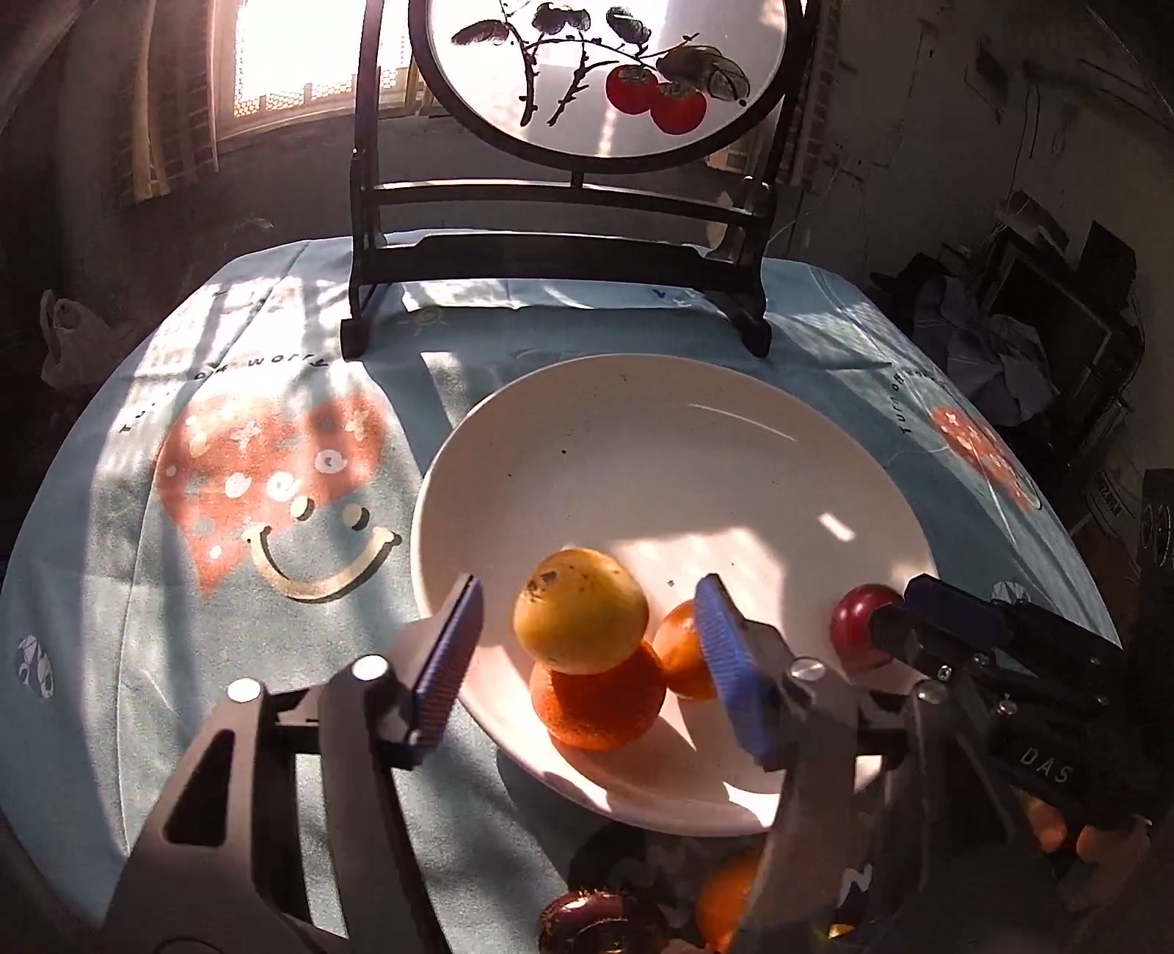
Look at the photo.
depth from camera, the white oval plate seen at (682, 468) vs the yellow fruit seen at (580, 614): farther
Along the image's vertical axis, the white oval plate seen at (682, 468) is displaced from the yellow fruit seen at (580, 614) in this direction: up.
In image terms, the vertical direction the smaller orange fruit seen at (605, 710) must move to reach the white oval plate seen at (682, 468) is up.
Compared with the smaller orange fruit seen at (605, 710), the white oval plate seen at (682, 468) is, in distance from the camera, farther.
